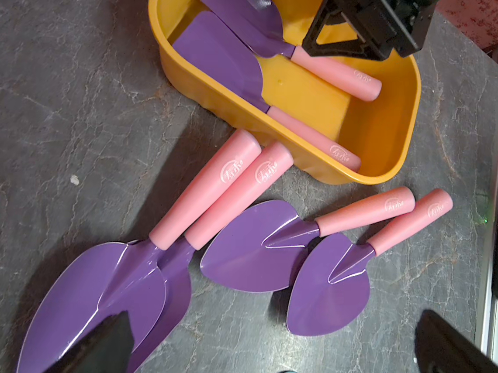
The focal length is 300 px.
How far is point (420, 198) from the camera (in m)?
0.351
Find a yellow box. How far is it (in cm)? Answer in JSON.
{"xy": [371, 128], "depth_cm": 31.6}
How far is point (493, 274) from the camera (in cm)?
36.3
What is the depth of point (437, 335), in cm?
8.3
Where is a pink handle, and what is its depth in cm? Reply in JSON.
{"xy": [240, 150], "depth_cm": 22.1}
